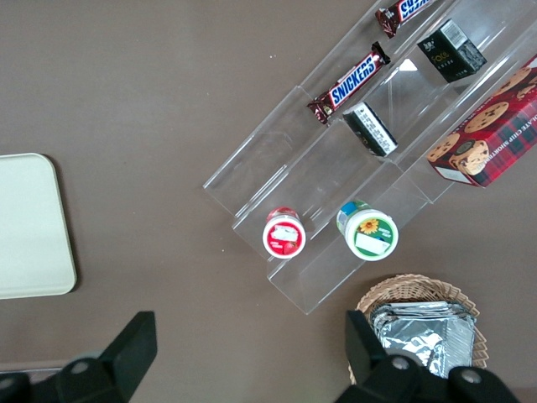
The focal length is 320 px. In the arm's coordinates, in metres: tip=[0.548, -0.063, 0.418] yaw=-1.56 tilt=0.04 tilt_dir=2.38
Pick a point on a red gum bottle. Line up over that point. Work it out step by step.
Red gum bottle: at (283, 234)
Going straight down, the gripper lands at: (274, 195)
Error right in the picture: about 0.016 m
Error up in the picture: about -0.028 m
Picture right, in the arm's axes = (cos(yaw), sin(yaw)) = (cos(-1.56), sin(-1.56)) = (0.011, -1.000)
Picture up, in the arm's axes = (-sin(yaw), cos(yaw)) = (1.000, 0.011)
Move = error right * picture right + error up * picture up = 0.016 * (0.011, -1.000) + (-0.028) * (1.000, 0.011) = (-0.028, -0.016) m
New position = tip + move = (0.548, -0.063) + (-0.028, -0.016) = (0.520, -0.079) m
Length of the move = sqrt((-0.028)^2 + (-0.016)^2) = 0.032 m
Lined up before the move (within 0.02 m)? 0.032 >= 0.02, so no
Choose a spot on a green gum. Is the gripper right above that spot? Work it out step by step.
Green gum: at (368, 231)
Going straight down, the gripper lands at: (274, 195)
Error right in the picture: about 0.107 m
Error up in the picture: about -0.010 m
Picture right, in the arm's axes = (cos(yaw), sin(yaw)) = (cos(-1.56), sin(-1.56)) = (0.011, -1.000)
Picture up, in the arm's axes = (-sin(yaw), cos(yaw)) = (1.000, 0.011)
Move = error right * picture right + error up * picture up = 0.107 * (0.011, -1.000) + (-0.010) * (1.000, 0.011) = (-0.009, -0.107) m
New position = tip + move = (0.548, -0.063) + (-0.009, -0.107) = (0.539, -0.170) m
Length of the move = sqrt((-0.009)^2 + (-0.107)^2) = 0.107 m
Lined up (within 0.02 m)? 0.107 >= 0.02, so no
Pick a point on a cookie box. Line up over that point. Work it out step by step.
Cookie box: at (492, 125)
Going straight down, the gripper lands at: (274, 195)
Error right in the picture: about 0.237 m
Error up in the picture: about 0.099 m
Picture right, in the arm's axes = (cos(yaw), sin(yaw)) = (cos(-1.56), sin(-1.56)) = (0.011, -1.000)
Picture up, in the arm's axes = (-sin(yaw), cos(yaw)) = (1.000, 0.011)
Move = error right * picture right + error up * picture up = 0.237 * (0.011, -1.000) + 0.099 * (1.000, 0.011) = (0.102, -0.236) m
New position = tip + move = (0.548, -0.063) + (0.102, -0.236) = (0.650, -0.299) m
Length of the move = sqrt(0.102^2 + (-0.236)^2) = 0.257 m
Lined up before the move (within 0.02 m)? 0.257 >= 0.02, so no
